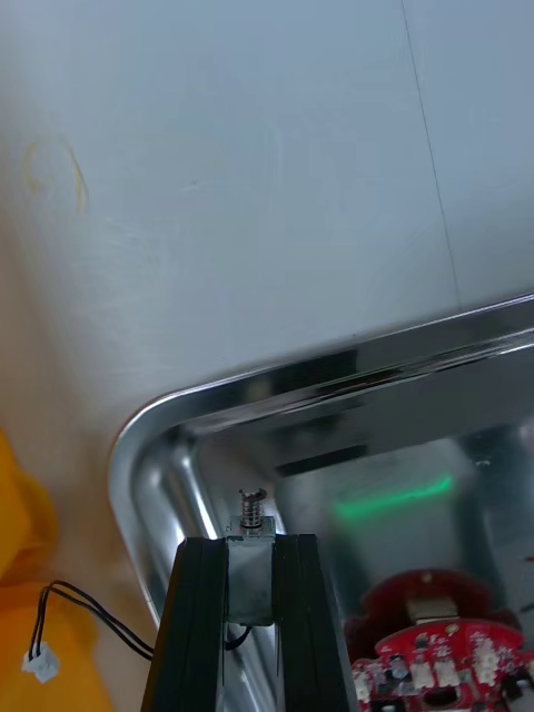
Next, the distance between the surface at (x=395, y=596) and the metal tray seen at (x=156, y=446).
0.137 meters

If you stretched a string from the surface at (x=434, y=68) straight to the surface at (x=409, y=457), how long would it be?
0.155 meters

How far is the surface at (x=324, y=406) from the surface at (x=224, y=278)?
0.068 meters

Checking: how far is the surface at (x=317, y=59) from the surface at (x=367, y=147)?
0.037 meters

